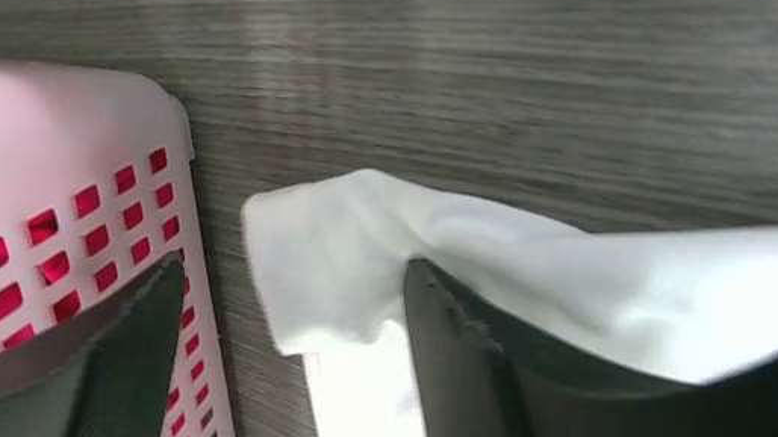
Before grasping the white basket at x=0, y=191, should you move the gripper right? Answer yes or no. no
